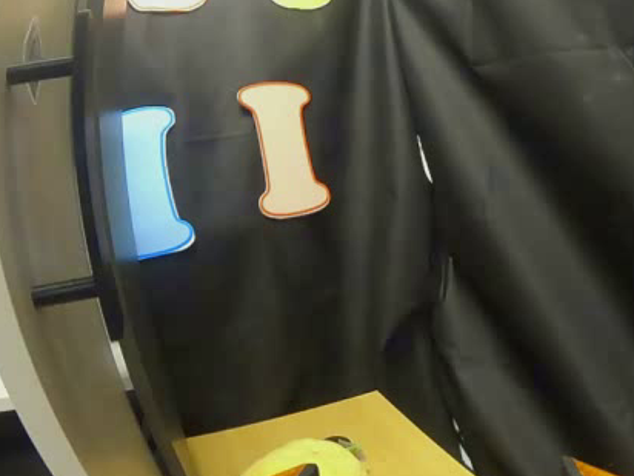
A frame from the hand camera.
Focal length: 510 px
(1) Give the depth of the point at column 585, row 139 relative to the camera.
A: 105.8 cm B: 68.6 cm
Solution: B: 68.6 cm
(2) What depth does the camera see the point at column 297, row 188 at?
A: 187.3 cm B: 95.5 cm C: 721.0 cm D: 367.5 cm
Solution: B: 95.5 cm
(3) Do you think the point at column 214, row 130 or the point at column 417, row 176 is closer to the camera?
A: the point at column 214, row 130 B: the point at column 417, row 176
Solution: A: the point at column 214, row 130
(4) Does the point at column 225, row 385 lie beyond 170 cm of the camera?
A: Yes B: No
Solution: B: No
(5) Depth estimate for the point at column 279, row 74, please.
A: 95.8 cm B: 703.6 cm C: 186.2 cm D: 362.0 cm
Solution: A: 95.8 cm
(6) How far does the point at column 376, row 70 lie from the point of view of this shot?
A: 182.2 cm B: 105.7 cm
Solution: B: 105.7 cm
